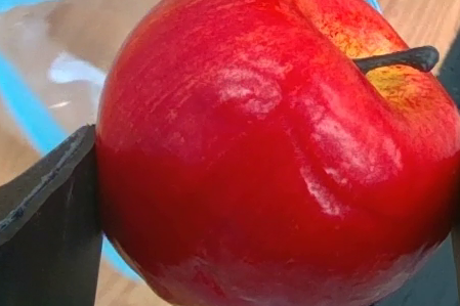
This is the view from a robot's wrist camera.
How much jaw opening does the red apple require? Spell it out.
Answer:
Three inches.
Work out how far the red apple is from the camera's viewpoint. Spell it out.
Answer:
Four inches.
